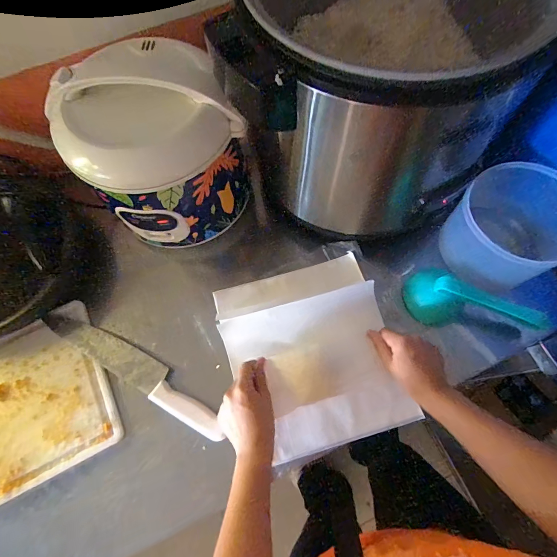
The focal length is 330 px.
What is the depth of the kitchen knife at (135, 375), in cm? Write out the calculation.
Edges: (50, 313), (225, 436)
True size parallel to the image plane ≈ 33.5 cm
Apparent size = √((225 - 50)² + (436 - 313)²) = 214 px
Depth = focal length · true size / apparent size = 330 · 33.5 / 214 = 51.7 cm
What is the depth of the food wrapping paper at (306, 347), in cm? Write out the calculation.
Edges: (284, 273), (345, 444)
True size parallel to the image plane ≈ 27.6 cm
Apparent size = √((345 - 284)² + (444 - 273)²) = 182 px
Depth = focal length · true size / apparent size = 330 · 27.6 / 182 = 50.0 cm
